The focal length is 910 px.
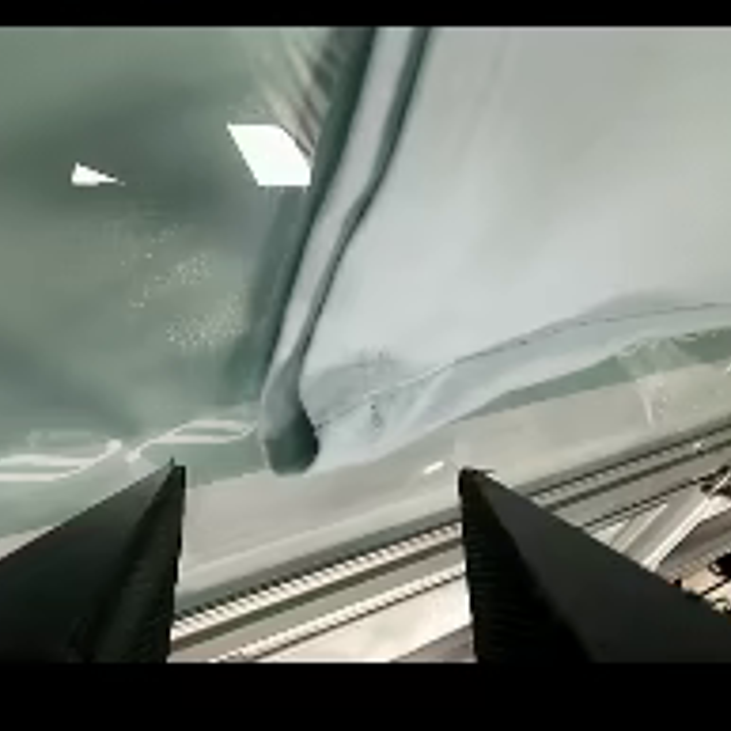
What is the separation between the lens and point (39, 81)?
0.384ft

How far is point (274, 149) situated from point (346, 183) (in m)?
0.019

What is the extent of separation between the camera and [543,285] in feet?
0.758

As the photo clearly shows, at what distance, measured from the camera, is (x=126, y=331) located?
6.29 inches

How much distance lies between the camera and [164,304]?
160 mm

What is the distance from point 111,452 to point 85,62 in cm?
8.7

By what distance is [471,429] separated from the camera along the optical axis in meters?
0.272

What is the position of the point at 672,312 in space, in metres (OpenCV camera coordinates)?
(0.097, -0.017, 0.290)

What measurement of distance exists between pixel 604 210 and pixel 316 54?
105mm

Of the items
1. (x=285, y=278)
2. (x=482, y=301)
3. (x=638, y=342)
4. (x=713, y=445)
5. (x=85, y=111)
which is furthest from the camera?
(x=713, y=445)

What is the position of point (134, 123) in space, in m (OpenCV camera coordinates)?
(-0.033, -0.035, 0.130)

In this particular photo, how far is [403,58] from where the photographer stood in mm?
149

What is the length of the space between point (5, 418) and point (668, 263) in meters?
0.186

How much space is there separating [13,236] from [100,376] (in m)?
0.039

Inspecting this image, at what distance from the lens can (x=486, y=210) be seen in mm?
193

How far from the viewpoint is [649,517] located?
1.521 feet

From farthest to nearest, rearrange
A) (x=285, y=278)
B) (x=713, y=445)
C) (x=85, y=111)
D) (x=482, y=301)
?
(x=713, y=445) > (x=482, y=301) > (x=285, y=278) > (x=85, y=111)

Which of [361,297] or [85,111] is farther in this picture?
[361,297]

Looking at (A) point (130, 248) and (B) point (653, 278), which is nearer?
(A) point (130, 248)

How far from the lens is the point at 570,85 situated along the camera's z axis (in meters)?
0.178

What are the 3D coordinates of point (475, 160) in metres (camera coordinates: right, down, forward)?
(0.021, -0.040, 0.179)

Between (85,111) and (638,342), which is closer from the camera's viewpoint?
(85,111)
